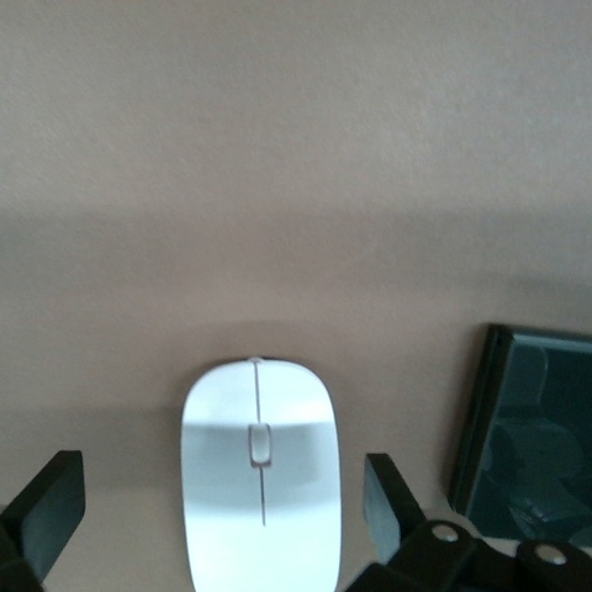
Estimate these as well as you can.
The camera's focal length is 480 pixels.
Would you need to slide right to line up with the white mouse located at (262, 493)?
Yes

